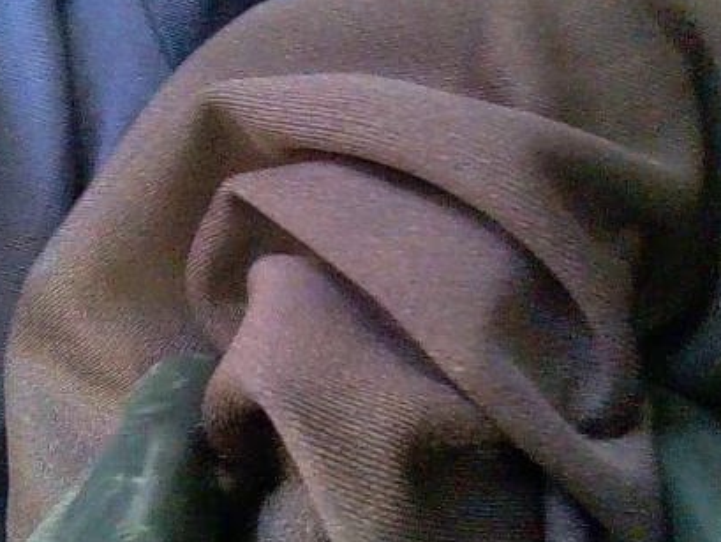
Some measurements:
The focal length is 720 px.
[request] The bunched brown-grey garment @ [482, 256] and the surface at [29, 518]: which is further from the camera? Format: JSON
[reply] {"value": "surface at [29, 518]"}
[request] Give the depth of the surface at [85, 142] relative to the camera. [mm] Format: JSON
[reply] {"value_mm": 110}
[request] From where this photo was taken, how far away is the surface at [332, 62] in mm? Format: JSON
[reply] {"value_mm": 87}
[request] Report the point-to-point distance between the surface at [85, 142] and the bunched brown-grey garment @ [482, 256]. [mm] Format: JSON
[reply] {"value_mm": 69}
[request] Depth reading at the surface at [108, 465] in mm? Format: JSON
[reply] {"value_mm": 70}
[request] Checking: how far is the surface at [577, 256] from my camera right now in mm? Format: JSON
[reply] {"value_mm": 72}
